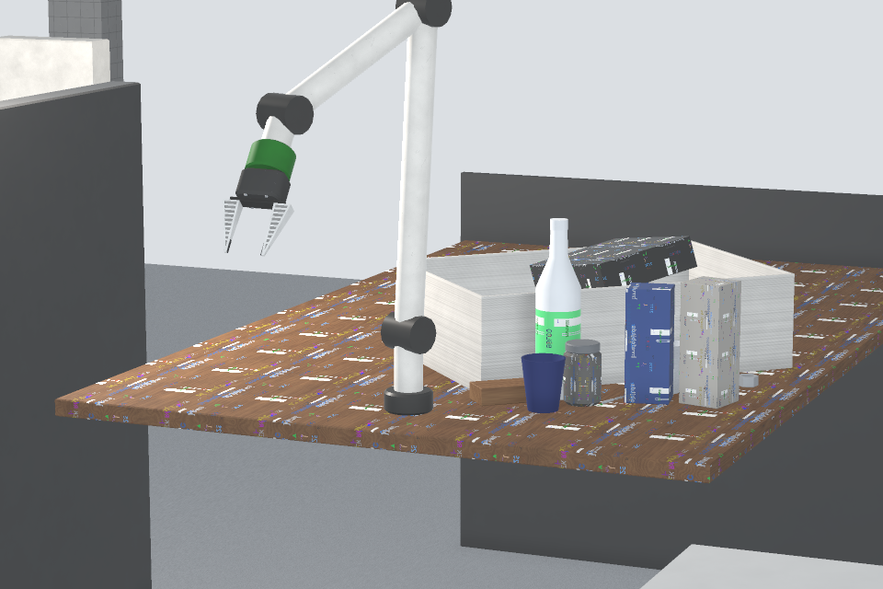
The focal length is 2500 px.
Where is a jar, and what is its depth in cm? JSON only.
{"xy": [582, 373], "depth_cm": 414.1}
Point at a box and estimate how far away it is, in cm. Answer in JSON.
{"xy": [627, 261], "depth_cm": 436.3}
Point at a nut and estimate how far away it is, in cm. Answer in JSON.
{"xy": [749, 380], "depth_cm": 430.1}
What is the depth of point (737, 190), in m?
5.576
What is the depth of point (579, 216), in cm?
573.3
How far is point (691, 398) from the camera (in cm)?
416.7
